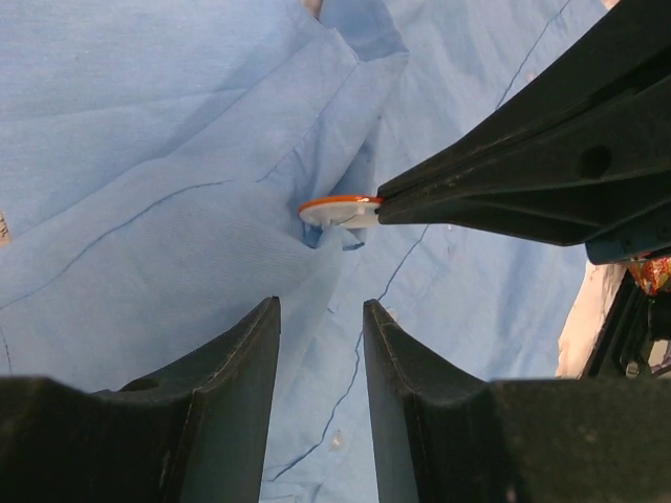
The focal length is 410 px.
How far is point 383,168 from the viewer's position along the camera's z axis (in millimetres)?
279

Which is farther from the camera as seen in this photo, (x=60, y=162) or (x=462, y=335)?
(x=462, y=335)

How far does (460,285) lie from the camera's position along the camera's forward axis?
0.32 m

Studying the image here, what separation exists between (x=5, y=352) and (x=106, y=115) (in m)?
0.11

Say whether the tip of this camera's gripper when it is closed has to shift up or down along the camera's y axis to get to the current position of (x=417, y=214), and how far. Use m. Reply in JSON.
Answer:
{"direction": "up", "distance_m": 0.035}

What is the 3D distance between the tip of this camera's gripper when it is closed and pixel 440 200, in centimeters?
5.7

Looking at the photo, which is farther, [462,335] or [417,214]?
[462,335]

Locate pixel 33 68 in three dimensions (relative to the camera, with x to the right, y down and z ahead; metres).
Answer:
(-0.130, -0.080, 0.174)

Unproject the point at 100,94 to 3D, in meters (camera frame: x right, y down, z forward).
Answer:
(-0.110, -0.074, 0.187)

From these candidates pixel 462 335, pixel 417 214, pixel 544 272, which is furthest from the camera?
pixel 544 272

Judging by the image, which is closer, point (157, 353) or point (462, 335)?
point (157, 353)

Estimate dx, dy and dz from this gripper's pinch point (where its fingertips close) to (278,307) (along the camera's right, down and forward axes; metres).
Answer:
(-0.016, 0.000, 0.002)

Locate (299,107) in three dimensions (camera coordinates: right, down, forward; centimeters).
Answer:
(-2.0, -7.5, 20.7)

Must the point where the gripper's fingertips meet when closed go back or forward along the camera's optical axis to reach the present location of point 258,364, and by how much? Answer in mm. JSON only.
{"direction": "back", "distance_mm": 43}

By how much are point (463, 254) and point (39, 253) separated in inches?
10.77

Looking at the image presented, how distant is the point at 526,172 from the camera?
120 millimetres

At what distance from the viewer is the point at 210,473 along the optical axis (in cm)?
6.9

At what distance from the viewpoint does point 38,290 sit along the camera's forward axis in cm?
16.2

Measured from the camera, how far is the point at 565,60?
4.39 inches

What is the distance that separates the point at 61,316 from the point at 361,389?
17.4 centimetres

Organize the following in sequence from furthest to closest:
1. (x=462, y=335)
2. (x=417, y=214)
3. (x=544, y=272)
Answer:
(x=544, y=272) > (x=462, y=335) > (x=417, y=214)

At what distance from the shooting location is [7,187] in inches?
6.65

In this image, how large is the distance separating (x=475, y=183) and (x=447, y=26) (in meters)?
0.24

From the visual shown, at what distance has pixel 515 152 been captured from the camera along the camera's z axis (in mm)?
122

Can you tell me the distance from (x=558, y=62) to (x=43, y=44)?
202mm

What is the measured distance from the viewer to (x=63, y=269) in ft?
0.54
